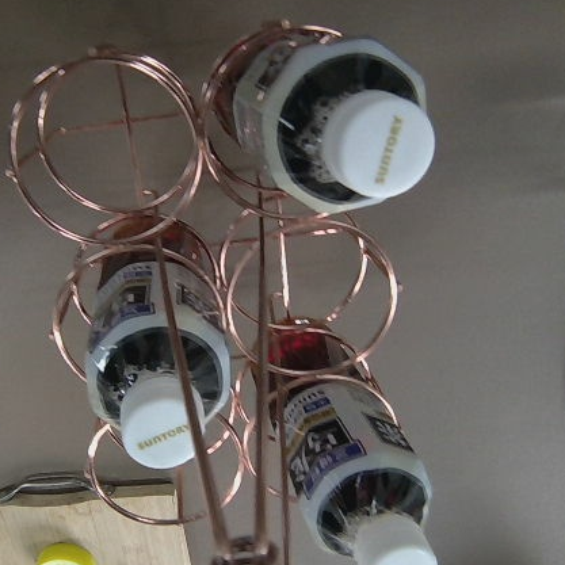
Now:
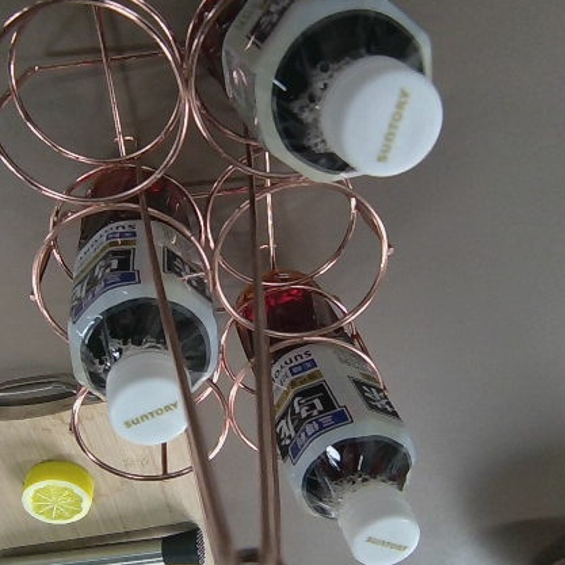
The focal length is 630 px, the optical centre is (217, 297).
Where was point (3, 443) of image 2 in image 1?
[24, 525]
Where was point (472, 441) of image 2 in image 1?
hidden
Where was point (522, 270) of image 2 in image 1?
[450, 418]
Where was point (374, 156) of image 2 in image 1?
moved
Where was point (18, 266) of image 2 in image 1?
[56, 386]
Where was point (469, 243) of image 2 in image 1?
[408, 395]
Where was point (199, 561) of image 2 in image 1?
out of view
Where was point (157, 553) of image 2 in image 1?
out of view
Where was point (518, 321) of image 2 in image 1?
[449, 457]
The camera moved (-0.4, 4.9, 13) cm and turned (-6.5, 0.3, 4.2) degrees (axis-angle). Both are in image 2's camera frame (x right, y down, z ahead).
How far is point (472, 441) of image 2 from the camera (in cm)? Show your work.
In image 1: hidden, so can't triangulate
Depth by eye ≈ 55.1 cm
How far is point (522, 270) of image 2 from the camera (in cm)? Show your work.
In image 1: (450, 418)
Lens distortion: small
With the camera's turn undone = (450, 418) rotated by (6.5, -0.3, -4.2) degrees = (449, 328)
Parallax in x = 449 - 522 = -73 px
Pixels from centre = 449 - 217 = 232 px
Depth = (focal length · move right - pixels from centre · move ahead) / parallax = (630 · (-0.4) - 232 · 13) / (-73) = (-252 - 3016) / (-73) = -3268 / (-73) = 44.8 cm
